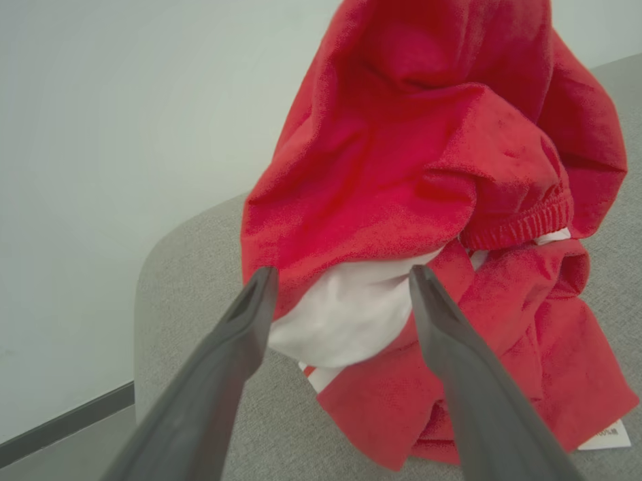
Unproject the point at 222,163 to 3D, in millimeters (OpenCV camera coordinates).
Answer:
(-128, -101, 462)

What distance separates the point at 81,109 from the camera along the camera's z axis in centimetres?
38.3

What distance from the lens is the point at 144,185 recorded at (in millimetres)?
445

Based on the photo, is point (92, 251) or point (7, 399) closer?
point (92, 251)

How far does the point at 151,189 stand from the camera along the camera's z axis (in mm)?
451

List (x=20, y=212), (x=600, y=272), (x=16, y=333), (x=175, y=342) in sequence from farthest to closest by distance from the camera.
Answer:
1. (x=16, y=333)
2. (x=20, y=212)
3. (x=175, y=342)
4. (x=600, y=272)

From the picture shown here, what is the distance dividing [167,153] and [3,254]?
23.7cm

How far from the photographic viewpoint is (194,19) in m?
0.373

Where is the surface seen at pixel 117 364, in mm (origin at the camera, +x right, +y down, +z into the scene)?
(-344, 211, 579)

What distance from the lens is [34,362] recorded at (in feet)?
1.709

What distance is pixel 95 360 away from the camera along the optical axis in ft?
1.833

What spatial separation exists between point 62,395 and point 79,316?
18.6 centimetres

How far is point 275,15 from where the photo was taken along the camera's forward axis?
39.2 cm

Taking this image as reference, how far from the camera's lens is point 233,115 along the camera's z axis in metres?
0.435

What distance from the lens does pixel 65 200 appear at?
1.391ft

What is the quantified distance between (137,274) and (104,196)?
0.122 m

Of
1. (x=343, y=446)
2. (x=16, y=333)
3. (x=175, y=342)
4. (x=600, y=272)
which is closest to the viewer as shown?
(x=343, y=446)

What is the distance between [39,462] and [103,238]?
1.390ft

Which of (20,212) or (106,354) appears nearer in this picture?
(20,212)

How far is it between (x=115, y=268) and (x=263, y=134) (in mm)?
279

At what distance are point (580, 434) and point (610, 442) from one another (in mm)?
17

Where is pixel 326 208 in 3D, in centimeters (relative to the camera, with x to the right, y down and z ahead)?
(0.3, -1.2, 12.2)
